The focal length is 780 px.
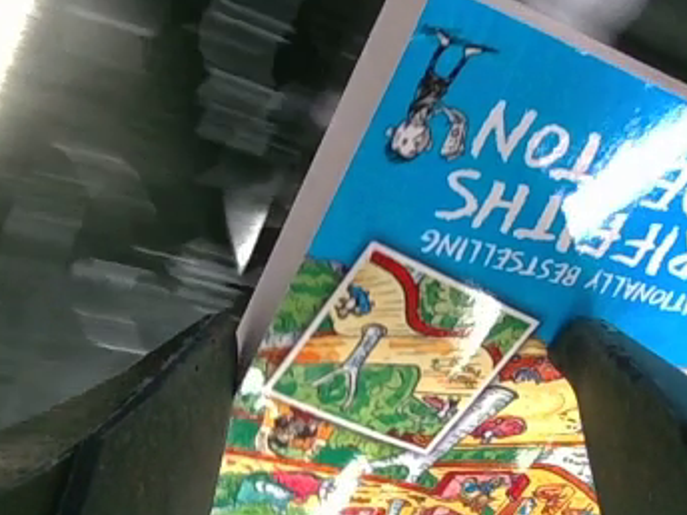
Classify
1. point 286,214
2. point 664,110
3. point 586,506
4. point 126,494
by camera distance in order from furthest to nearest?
point 586,506, point 286,214, point 664,110, point 126,494

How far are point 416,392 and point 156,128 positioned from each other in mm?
69

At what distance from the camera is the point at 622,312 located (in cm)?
14.7

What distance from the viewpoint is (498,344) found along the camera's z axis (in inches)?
5.79

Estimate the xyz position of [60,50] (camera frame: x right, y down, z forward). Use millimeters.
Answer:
(-47, -35, 134)

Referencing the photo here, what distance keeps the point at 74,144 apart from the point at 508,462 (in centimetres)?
10.6

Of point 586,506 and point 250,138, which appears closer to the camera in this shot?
point 250,138

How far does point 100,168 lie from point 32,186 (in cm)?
1.3

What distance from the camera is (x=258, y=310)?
14.5 cm

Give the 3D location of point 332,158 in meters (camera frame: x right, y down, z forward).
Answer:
(-0.002, -0.016, 0.130)

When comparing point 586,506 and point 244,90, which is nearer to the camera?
point 244,90

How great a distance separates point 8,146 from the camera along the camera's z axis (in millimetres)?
143

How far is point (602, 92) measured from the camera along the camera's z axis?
12.5cm

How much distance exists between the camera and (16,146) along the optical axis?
14.3 centimetres

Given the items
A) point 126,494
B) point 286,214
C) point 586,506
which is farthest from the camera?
point 586,506

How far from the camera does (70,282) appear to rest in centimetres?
15.8

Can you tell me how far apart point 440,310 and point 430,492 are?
46mm

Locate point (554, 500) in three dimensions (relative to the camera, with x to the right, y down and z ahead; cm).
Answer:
(4.7, 5.4, 17.1)

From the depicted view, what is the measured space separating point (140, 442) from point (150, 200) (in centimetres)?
6.3

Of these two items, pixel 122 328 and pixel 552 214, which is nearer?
pixel 552 214

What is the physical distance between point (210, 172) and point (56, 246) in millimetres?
33

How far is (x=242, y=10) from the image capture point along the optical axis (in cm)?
13.3

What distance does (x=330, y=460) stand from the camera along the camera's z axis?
0.158 meters
